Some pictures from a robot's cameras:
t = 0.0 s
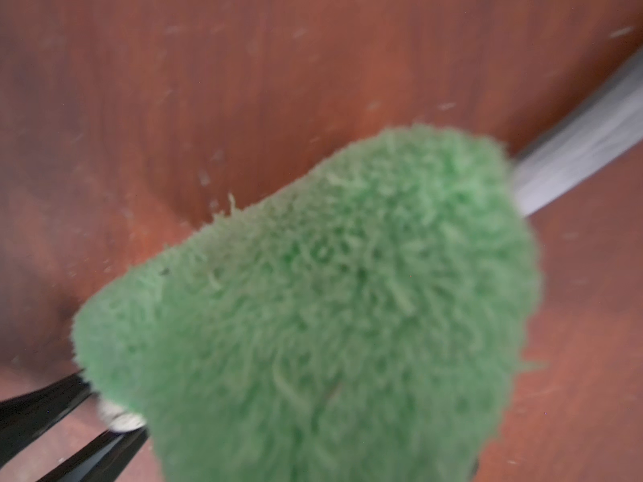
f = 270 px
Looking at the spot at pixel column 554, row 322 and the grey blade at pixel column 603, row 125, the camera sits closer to the grey blade at pixel column 603, row 125.
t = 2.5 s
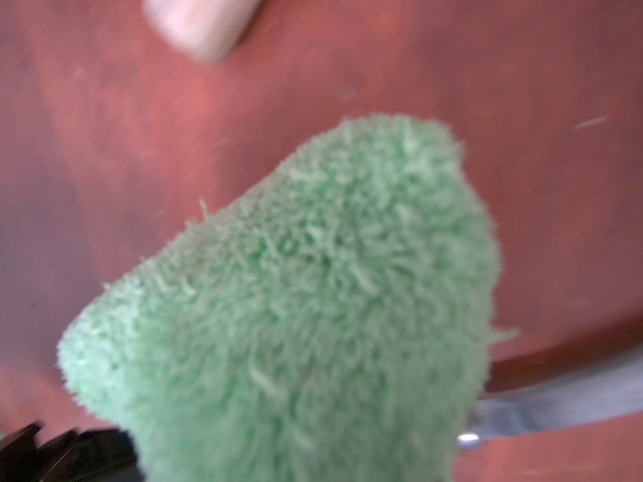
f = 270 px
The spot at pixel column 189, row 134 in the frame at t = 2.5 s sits 3.9 inches from the camera.
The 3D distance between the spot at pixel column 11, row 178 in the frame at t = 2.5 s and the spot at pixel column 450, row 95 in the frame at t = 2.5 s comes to 8.4 inches.
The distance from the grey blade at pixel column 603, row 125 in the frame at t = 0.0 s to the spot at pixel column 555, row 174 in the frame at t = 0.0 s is 0.5 inches.
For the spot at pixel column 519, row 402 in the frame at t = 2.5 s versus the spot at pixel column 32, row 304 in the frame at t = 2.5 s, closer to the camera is the spot at pixel column 519, row 402 in the frame at t = 2.5 s.
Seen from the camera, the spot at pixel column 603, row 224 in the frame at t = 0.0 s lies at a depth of 3.3 inches.
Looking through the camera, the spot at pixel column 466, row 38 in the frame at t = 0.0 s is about 2.6 inches away.
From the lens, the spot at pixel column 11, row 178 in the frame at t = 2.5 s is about 5.4 inches away.
